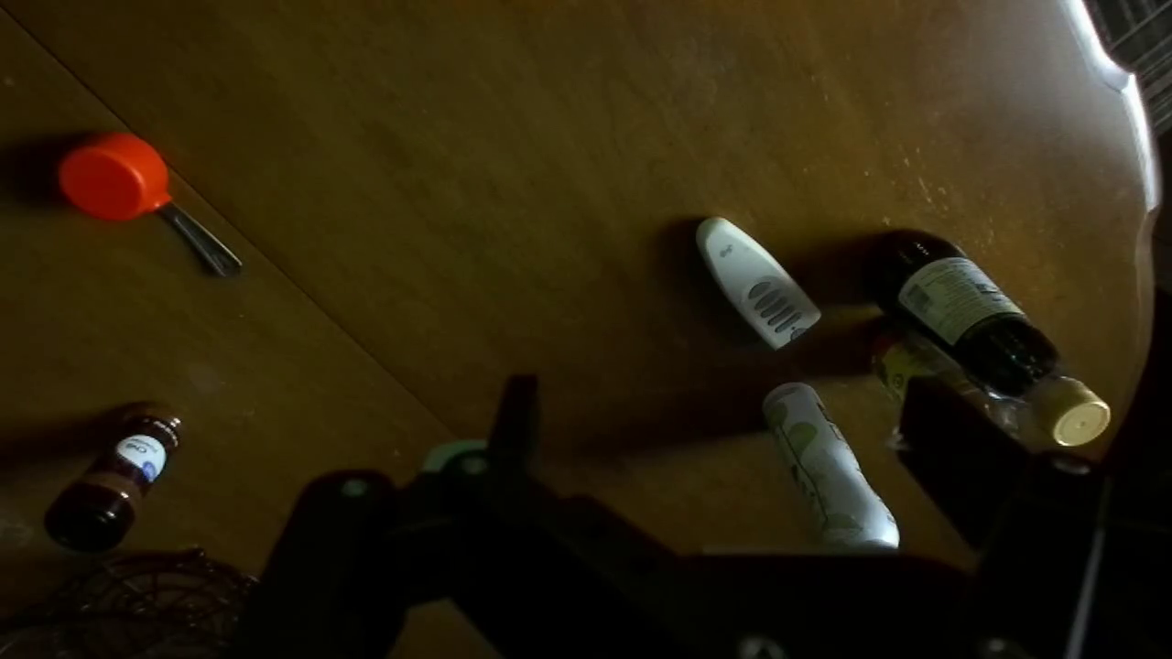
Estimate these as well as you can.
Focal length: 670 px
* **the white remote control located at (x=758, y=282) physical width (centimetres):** 4.8
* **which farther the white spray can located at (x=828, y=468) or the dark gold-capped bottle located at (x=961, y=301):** white spray can
